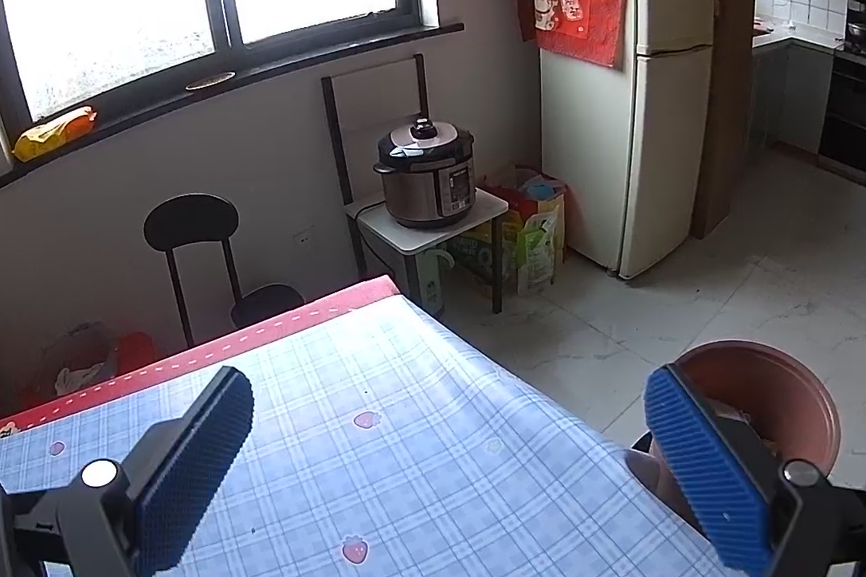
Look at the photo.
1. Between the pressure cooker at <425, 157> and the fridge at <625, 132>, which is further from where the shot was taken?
the fridge
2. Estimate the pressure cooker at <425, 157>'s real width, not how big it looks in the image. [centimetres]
approx. 26.4 centimetres
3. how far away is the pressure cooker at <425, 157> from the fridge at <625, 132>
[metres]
approx. 0.695 metres
